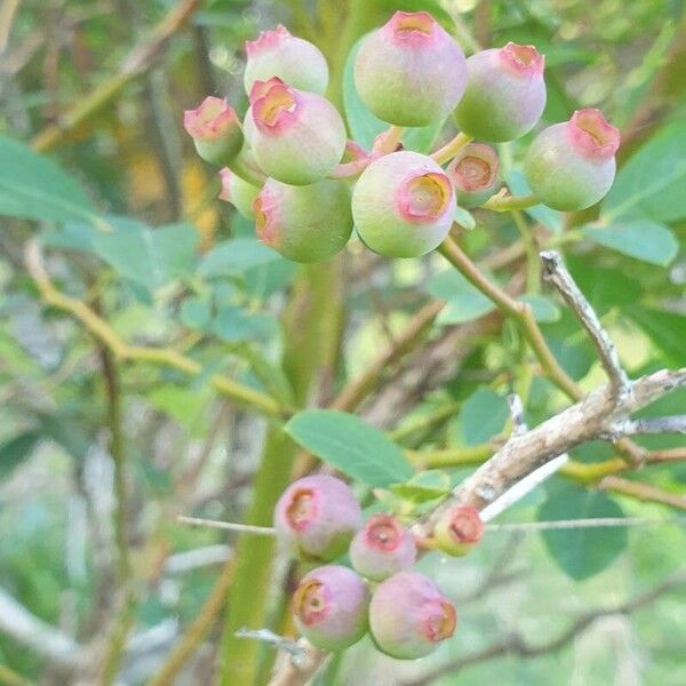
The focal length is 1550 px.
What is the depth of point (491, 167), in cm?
13.9
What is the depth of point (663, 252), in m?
0.189
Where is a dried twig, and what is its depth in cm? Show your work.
Position in the image: (585, 319)
Opposite edges: (545, 250), (628, 391)
Apparent span = √((628 − 545)² + (391 − 250)²) = 164 px
Actual span ≈ 1.4 cm
Distance from the camera = focal length × actual span / apparent span = 1550 × 1.4 / 164 = 13.2 cm
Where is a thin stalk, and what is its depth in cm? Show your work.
Position in the image: (513, 312)
Opposite edges: (446, 239), (582, 396)
Apparent span = √((582 − 446)² + (396 − 239)²) = 208 px
Actual span ≈ 2.1 cm
Distance from the camera = focal length × actual span / apparent span = 1550 × 2.1 / 208 = 15.6 cm
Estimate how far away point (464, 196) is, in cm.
13.9
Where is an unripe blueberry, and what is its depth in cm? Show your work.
Position in the image: (411, 71)
Opposite edges: (397, 12), (422, 125)
Apparent span = √((422 − 397)² + (125 − 12)²) = 116 px
Actual span ≈ 1.0 cm
Distance from the camera = focal length × actual span / apparent span = 1550 × 1.0 / 116 = 13.4 cm
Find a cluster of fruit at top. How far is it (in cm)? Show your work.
Position in the image: (390, 180)
Opposite edges: (198, 149), (616, 132)
Apparent span = √((616 − 198)² + (149 − 132)²) = 418 px
Actual span ≈ 3.6 cm
Distance from the camera = focal length × actual span / apparent span = 1550 × 3.6 / 418 = 13.3 cm
